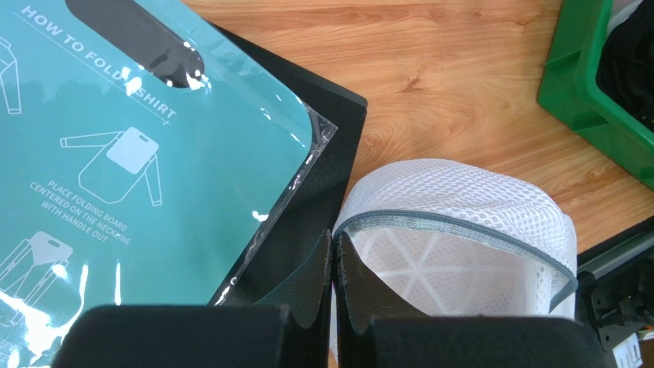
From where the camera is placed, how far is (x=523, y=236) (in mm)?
163

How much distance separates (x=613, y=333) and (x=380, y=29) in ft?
1.307

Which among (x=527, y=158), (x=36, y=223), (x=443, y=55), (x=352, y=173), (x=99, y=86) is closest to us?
(x=36, y=223)

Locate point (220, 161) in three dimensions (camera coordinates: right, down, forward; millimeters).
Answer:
(-68, -14, 237)

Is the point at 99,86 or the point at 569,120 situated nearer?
the point at 99,86

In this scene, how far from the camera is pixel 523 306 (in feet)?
0.577

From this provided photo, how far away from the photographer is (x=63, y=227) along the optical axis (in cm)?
20.0

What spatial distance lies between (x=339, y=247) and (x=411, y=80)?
22.5cm

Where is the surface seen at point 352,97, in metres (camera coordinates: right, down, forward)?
(0.020, -0.066, 0.280)

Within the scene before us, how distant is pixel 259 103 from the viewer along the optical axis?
0.251 metres

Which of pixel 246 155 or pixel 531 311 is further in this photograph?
pixel 246 155

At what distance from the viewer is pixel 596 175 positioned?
1.298ft

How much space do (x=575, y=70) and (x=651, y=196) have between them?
9.23 inches

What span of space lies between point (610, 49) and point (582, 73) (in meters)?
0.040

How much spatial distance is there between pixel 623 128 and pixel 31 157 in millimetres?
453

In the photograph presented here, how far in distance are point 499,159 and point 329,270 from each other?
11.41 inches

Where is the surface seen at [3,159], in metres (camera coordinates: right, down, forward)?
(-0.169, -0.013, 0.194)

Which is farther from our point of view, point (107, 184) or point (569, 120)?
point (569, 120)

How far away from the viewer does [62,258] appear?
7.79 inches

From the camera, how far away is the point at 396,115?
300 millimetres

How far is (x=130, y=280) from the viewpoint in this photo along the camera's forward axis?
20.9 centimetres

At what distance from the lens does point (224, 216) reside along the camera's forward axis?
0.767 ft

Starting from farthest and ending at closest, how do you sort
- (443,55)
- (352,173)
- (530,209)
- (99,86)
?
(443,55) > (352,173) > (99,86) > (530,209)
